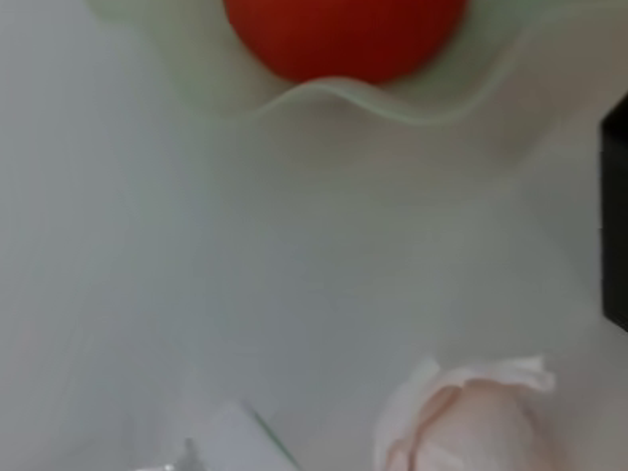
the point at (x=266, y=395) distance from viewpoint: 0.309 metres
3D distance between the point at (x=32, y=249) and the point at (x=244, y=217): 0.081 metres
camera depth of the point at (x=32, y=249): 0.356 metres
farther target (the point at (x=614, y=213), the point at (x=490, y=72)): the point at (x=490, y=72)
Euclidean the point at (x=19, y=198)–the point at (x=490, y=72): 0.181 metres
